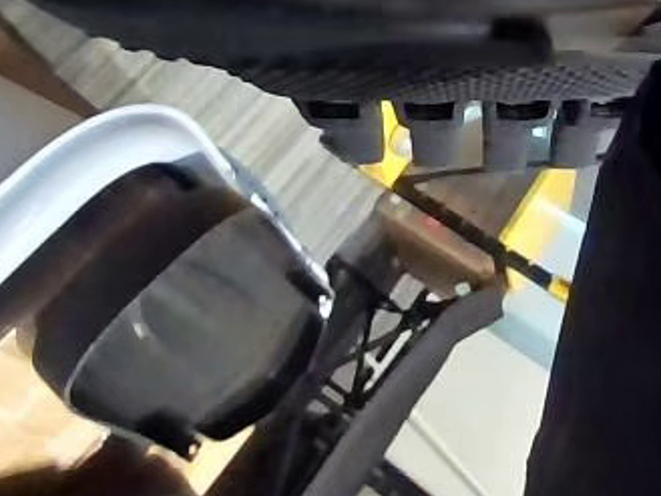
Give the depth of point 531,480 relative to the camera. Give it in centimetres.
8.0 centimetres or so.
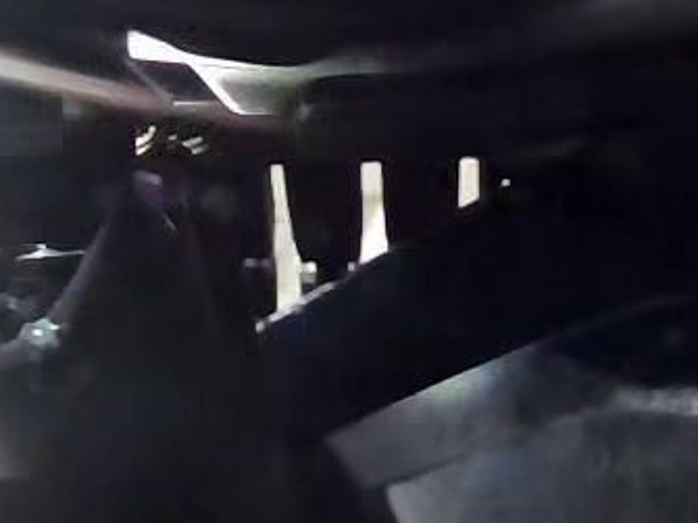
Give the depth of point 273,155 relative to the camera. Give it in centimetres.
6.3 centimetres or so.
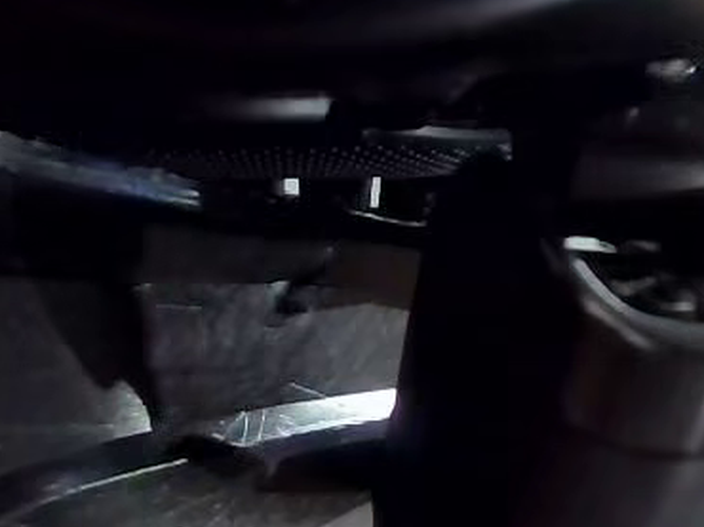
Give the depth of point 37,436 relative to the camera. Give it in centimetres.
7.6 centimetres or so.
